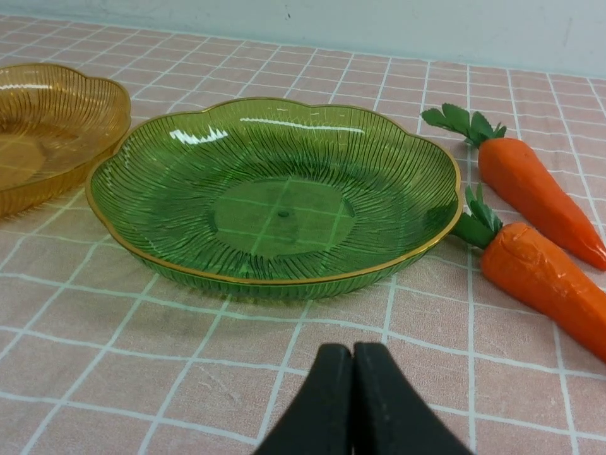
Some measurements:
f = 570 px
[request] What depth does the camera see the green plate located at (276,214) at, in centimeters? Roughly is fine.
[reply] 42 cm
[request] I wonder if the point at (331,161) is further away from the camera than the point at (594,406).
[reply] yes
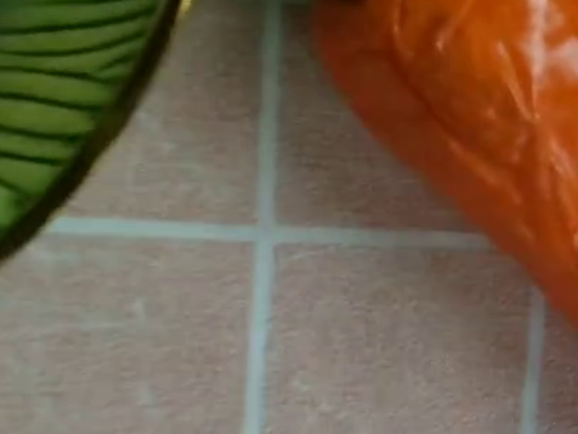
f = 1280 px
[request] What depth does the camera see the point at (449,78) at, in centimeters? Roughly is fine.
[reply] 18 cm
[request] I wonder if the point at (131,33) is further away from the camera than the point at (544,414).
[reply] no
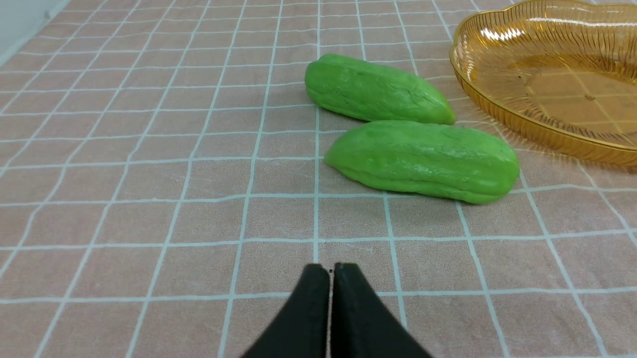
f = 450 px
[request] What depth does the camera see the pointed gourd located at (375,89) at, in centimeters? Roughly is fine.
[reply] 34 cm
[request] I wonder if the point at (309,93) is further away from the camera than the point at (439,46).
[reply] no
